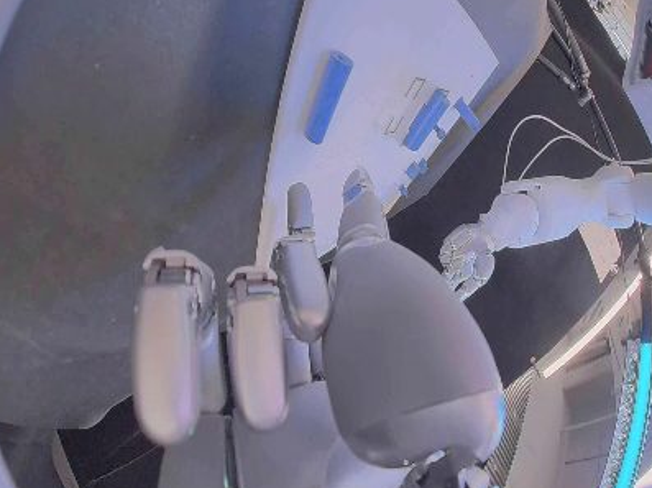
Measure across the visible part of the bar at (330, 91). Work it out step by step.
Actual span ≈ 4.7 cm
Endpoints: (314, 141), (343, 55)
Span in pixels = √((343 − 314)² + (141 − 55)²) = 91 px
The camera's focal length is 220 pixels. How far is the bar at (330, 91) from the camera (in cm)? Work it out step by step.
Distance = focal length × actual span ÷ span in pixels = 220 × 4.7 ÷ 91 = 11.4 cm
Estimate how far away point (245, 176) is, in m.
0.147
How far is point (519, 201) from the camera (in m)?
0.376
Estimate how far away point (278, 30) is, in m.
0.085
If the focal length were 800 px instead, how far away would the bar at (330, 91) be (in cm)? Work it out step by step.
Distance = focal length × actual span ÷ span in pixels = 800 × 4.7 ÷ 91 = 41.3 cm
